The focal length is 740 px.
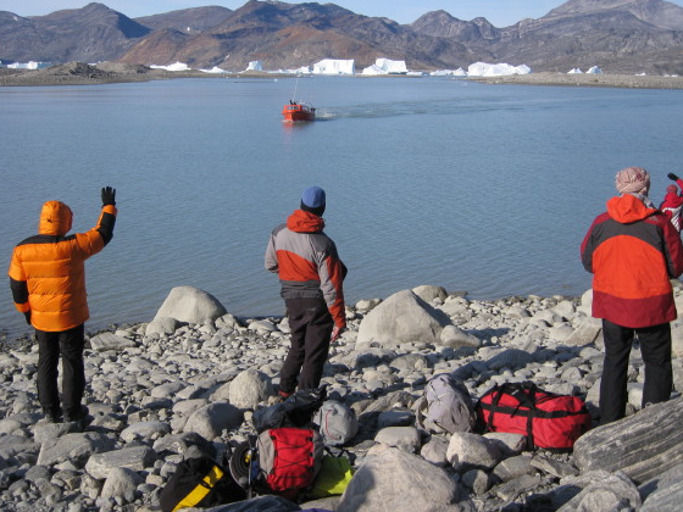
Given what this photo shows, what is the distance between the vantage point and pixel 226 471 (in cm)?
401

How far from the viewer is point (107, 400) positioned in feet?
20.8

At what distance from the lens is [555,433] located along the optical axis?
4.33 meters

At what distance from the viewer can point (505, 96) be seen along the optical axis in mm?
74697

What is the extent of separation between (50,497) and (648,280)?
3.58 m

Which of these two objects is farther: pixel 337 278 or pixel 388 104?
pixel 388 104

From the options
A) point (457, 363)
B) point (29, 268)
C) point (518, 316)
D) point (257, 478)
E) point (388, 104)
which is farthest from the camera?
point (388, 104)

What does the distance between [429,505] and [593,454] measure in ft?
3.74

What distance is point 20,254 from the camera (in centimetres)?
482

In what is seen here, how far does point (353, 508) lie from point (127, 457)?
5.88 ft

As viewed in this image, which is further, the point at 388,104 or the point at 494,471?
the point at 388,104

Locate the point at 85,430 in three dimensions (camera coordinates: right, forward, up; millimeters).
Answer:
(-1817, 5357, -1244)

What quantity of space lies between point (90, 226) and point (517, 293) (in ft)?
31.4

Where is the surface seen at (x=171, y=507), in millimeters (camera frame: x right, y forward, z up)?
(-878, 3893, -1301)

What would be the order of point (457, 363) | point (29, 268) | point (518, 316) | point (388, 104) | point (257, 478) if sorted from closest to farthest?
1. point (257, 478)
2. point (29, 268)
3. point (457, 363)
4. point (518, 316)
5. point (388, 104)

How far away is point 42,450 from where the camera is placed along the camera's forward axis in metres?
4.83

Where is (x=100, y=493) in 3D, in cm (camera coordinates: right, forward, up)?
(-138, 433, -136)

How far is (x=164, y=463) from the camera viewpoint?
4.60 meters

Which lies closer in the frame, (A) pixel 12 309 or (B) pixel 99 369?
(B) pixel 99 369

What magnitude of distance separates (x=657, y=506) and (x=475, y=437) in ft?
4.50

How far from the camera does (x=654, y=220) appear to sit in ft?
13.5

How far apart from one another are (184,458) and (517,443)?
6.56ft

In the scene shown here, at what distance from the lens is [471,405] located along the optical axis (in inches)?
186
